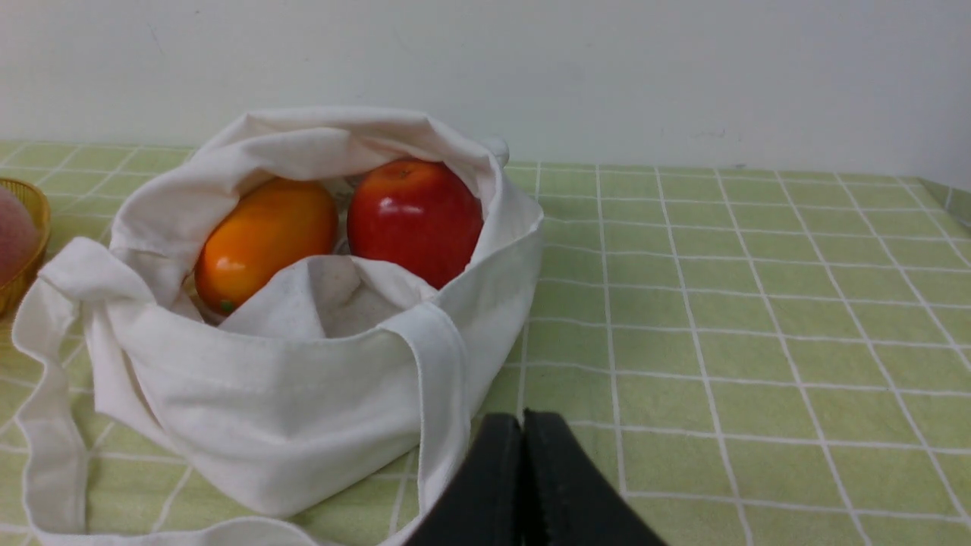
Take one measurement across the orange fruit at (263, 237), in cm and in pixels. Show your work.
True size: about 8.6 cm
Opposite edges: (195, 279), (331, 197)
Size in pixels = sqrt((331 - 195)^2 + (279 - 197)^2) = 159 px
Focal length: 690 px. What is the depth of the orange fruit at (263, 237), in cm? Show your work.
Distance = focal length * true size / size in pixels = 690 * 8.6 / 159 = 37.3 cm
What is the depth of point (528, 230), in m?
0.321
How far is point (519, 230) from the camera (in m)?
0.325
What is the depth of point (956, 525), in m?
0.289
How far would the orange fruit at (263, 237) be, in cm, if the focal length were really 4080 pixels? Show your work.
Distance = focal length * true size / size in pixels = 4080 * 8.6 / 159 = 220.7 cm
